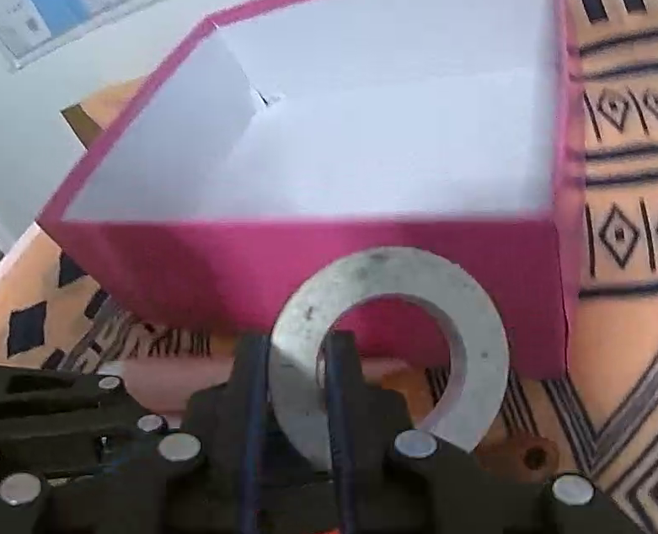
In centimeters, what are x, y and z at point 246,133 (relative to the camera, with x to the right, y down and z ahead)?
(-7.0, -11.4, 42.9)

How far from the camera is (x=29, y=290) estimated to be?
17.28 inches

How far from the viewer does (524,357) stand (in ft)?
0.662

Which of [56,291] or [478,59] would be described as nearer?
[478,59]

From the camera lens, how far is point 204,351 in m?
0.302

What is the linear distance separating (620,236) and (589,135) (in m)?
0.079

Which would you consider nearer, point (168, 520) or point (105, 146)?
point (168, 520)

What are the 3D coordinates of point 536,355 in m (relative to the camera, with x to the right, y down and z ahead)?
(0.085, 0.037, 0.198)

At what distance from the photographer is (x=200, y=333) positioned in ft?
1.024

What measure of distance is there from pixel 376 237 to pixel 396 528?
109 millimetres

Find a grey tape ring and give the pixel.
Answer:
[441,337]

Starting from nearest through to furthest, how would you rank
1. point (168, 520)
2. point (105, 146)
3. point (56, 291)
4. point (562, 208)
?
1. point (168, 520)
2. point (562, 208)
3. point (105, 146)
4. point (56, 291)

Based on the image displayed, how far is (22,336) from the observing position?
39.2 cm

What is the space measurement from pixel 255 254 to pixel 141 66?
382 millimetres

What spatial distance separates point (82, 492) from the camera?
0.069 m

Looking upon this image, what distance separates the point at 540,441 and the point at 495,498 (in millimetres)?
130

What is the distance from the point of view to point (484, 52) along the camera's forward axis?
0.331 meters

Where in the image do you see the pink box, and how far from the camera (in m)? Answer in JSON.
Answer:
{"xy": [231, 261], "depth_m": 0.220}

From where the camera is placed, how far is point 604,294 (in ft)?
0.730
